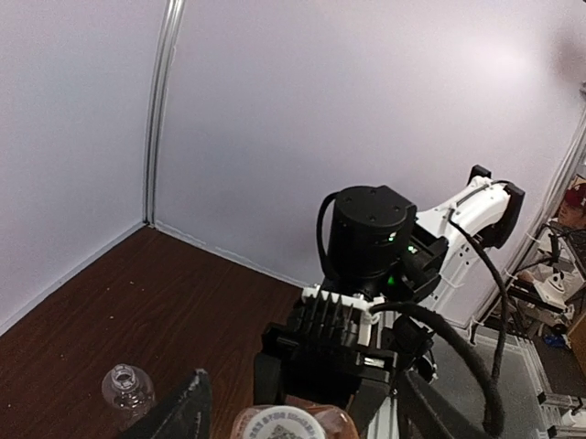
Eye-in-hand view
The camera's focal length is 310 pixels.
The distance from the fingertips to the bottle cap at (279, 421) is 14 millimeters.
